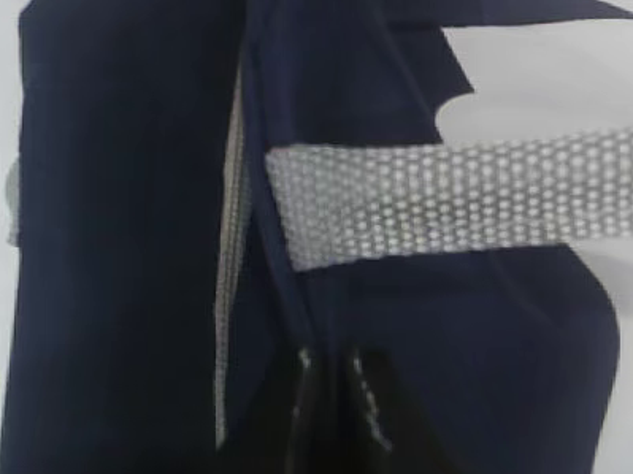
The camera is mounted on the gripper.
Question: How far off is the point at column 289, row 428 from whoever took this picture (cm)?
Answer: 9.2 centimetres

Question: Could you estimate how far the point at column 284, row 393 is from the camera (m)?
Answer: 0.101 metres

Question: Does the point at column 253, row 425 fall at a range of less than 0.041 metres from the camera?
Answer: no

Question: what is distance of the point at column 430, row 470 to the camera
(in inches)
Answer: 3.3 inches

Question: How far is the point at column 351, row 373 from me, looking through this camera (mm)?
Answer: 108 millimetres

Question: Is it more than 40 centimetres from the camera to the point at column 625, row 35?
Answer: no

